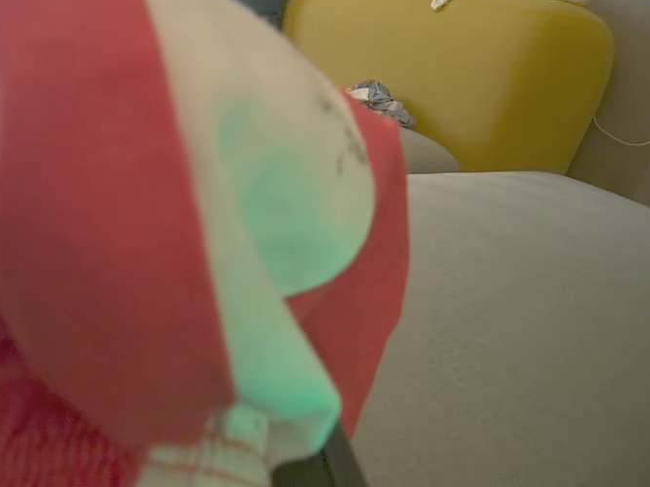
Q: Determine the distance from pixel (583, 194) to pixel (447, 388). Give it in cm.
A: My estimate is 66 centimetres.
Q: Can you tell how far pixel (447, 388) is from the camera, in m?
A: Close to 0.35 metres.
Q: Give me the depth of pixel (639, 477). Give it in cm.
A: 37 centimetres, roughly.
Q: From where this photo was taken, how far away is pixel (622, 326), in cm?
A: I'd estimate 50 centimetres.
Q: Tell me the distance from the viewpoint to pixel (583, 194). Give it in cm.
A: It's 88 centimetres away.
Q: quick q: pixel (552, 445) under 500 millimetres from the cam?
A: Yes
